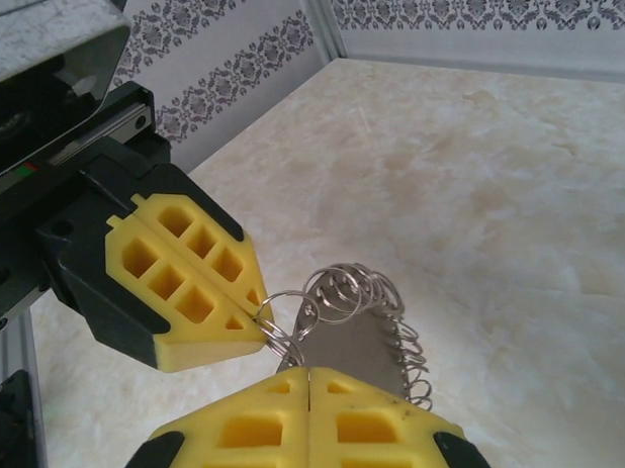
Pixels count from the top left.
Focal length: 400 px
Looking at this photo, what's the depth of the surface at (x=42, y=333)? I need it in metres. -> Approximately 0.550 m
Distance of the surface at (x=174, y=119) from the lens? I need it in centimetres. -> Approximately 71.2 cm
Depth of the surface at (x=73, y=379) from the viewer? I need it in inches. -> Approximately 18.1 in
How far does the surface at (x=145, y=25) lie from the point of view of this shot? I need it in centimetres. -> Approximately 63.2 cm
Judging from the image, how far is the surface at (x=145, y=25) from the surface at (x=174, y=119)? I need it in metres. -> Approximately 0.153 m
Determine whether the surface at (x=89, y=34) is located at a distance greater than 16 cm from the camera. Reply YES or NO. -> NO
